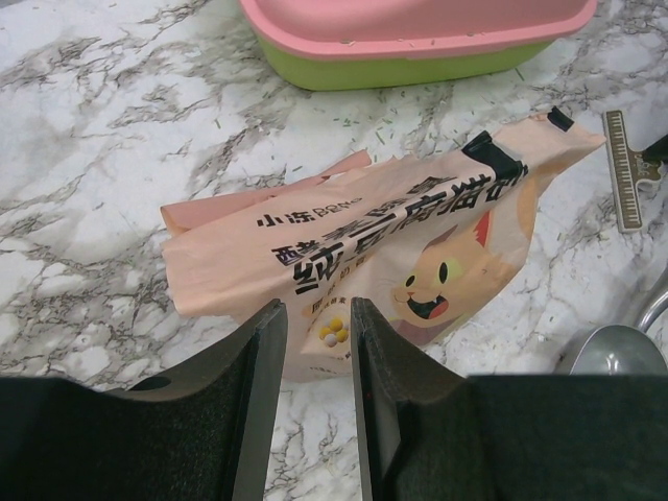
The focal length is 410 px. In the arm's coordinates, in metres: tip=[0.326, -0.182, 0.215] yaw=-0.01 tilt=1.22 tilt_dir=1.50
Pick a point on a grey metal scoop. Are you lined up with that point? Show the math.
Grey metal scoop: at (611, 350)
Spot straight below the gripper: (303, 334)
Offset right in the image ≈ 0.285 m
Offset up in the image ≈ 0.008 m, after correcting for the viewing angle (in raw pixels, the point is below the landing spot)
Image right, in the arm's axes = (cos(yaw), sin(yaw)) = (cos(-0.01), sin(-0.01)) = (1.000, -0.010)
Image up, in the arm's axes = (-sin(yaw), cos(yaw)) = (0.010, 1.000)
Move = offset right × image right + offset up × image up = 0.285 × (1.000, -0.010) + 0.008 × (0.010, 1.000) = (0.285, 0.005) m
Goal = tip + move = (0.326, -0.182) + (0.285, 0.005) = (0.611, -0.177) m
Distance to move = √(0.285² + 0.005²) = 0.285 m
Lined up (within 0.02 m)? 0.285 ≥ 0.02, so no
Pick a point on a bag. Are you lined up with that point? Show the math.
Bag: at (425, 237)
Spot straight below the gripper: (303, 334)
Offset right in the image ≈ 0.070 m
Offset up in the image ≈ 0.058 m
Image right, in the arm's axes = (cos(yaw), sin(yaw)) = (cos(-0.01), sin(-0.01)) = (1.000, -0.010)
Image up, in the arm's axes = (-sin(yaw), cos(yaw)) = (0.010, 1.000)
Move = offset right × image right + offset up × image up = 0.070 × (1.000, -0.010) + 0.058 × (0.010, 1.000) = (0.071, 0.057) m
Goal = tip + move = (0.326, -0.182) + (0.071, 0.057) = (0.397, -0.125) m
Distance to move = √(0.071² + 0.057²) = 0.091 m
Lined up (within 0.02 m)? 0.091 ≥ 0.02, so no
